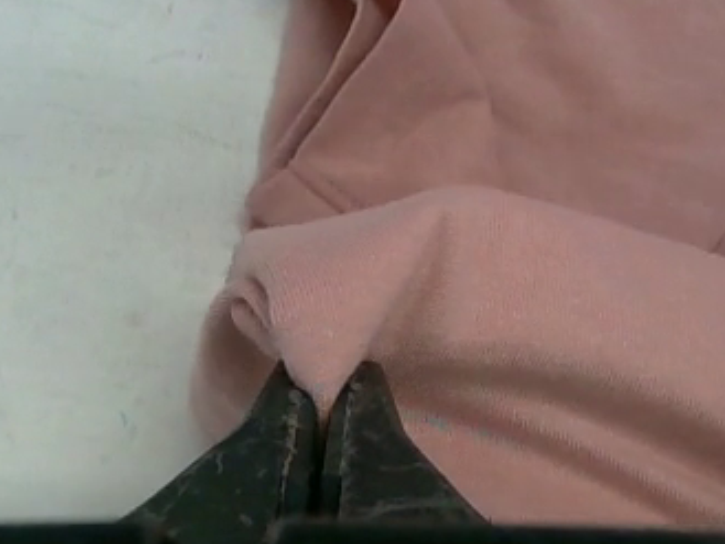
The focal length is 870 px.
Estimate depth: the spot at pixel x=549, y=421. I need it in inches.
6.3

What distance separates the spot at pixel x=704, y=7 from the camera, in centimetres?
27.8

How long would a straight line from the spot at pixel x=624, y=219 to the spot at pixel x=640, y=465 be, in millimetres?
104

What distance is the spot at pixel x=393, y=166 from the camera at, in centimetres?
24.4

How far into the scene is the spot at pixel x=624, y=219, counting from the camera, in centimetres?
25.1

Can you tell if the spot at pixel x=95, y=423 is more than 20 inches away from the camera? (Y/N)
N

